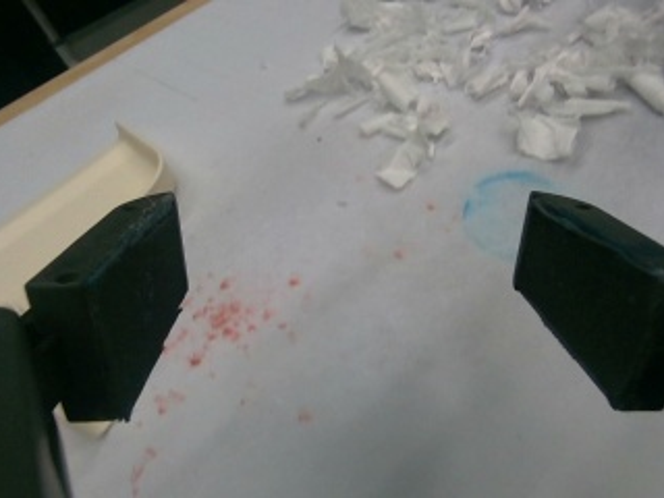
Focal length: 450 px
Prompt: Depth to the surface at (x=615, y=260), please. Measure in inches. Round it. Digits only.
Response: 3

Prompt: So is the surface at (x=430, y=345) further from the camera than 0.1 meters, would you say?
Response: yes

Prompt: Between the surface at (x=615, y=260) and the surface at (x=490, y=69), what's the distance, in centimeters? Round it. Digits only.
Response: 21

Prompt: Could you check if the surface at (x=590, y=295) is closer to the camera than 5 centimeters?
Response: no

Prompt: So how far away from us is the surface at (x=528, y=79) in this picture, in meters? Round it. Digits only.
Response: 0.24

